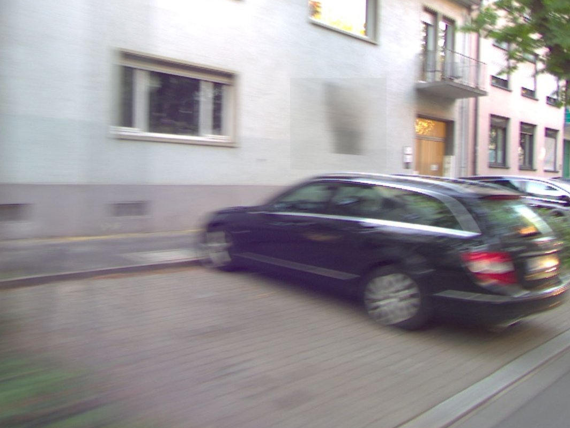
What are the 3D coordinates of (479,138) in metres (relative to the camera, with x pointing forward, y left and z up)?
(20.37, -6.81, 2.63)

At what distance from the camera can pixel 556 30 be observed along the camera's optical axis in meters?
9.83

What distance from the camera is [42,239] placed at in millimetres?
7952

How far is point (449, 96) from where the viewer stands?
62.3 ft

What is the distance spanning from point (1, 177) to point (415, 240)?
19.7 ft

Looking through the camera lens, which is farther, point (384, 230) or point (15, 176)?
point (15, 176)

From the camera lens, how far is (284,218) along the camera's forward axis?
6487 mm

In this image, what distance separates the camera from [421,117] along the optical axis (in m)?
21.0

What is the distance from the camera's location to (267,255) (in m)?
6.74

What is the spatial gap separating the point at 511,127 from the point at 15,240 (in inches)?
813

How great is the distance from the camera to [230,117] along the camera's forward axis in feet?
37.5

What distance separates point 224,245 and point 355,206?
6.54ft

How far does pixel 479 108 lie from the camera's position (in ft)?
66.6

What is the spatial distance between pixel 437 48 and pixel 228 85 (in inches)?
379

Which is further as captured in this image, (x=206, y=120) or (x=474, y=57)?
(x=474, y=57)

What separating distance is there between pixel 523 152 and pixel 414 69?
9.17 meters

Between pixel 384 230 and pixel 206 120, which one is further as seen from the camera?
pixel 206 120

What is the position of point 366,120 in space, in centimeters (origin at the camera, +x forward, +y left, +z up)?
(1580, -229, 258)

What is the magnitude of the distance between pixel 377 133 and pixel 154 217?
799 cm

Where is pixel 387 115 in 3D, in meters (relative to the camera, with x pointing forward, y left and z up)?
(15.98, -2.90, 2.75)

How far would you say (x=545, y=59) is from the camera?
34.4 feet

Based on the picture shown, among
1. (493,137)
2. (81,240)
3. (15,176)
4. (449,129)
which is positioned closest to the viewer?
(15,176)

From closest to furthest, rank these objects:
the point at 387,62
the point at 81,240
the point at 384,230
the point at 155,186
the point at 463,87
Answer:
the point at 384,230 → the point at 81,240 → the point at 155,186 → the point at 387,62 → the point at 463,87
